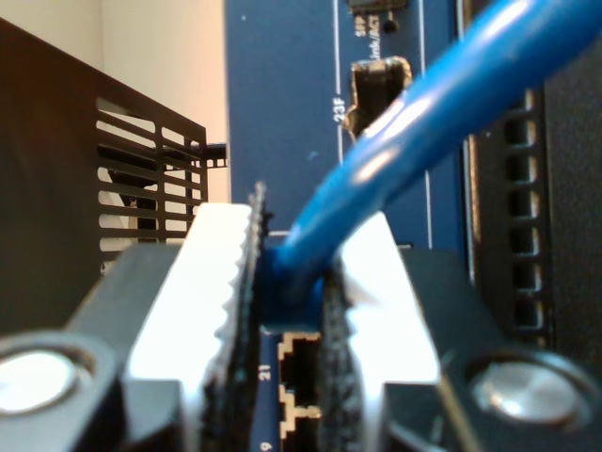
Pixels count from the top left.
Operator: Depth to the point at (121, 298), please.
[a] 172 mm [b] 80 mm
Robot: [b]
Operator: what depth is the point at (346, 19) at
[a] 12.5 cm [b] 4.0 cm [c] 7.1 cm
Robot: [a]
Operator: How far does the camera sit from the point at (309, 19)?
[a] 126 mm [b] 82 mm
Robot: [a]
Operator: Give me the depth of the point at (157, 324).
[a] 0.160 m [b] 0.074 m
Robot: [b]
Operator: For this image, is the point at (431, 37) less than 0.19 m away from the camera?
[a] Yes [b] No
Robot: [a]
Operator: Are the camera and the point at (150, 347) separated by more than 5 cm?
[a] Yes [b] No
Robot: [a]
